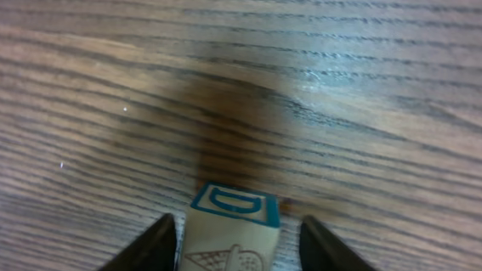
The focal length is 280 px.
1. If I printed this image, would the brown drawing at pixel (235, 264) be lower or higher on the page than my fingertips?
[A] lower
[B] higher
A
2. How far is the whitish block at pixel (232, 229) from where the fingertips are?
1.4 cm
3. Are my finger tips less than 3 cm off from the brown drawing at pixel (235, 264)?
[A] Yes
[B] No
A
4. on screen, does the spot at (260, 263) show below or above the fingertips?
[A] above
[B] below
B
